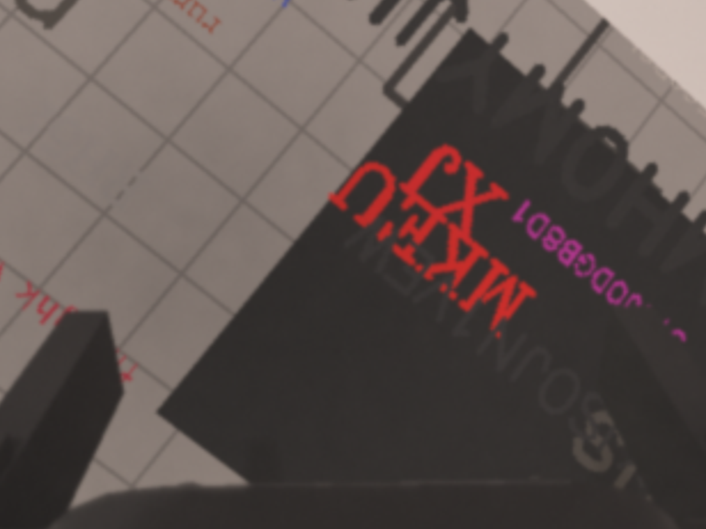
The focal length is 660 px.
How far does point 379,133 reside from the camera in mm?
216

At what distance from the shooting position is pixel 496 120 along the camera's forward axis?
0.221 m

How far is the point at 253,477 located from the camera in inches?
8.46

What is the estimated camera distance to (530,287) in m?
0.224
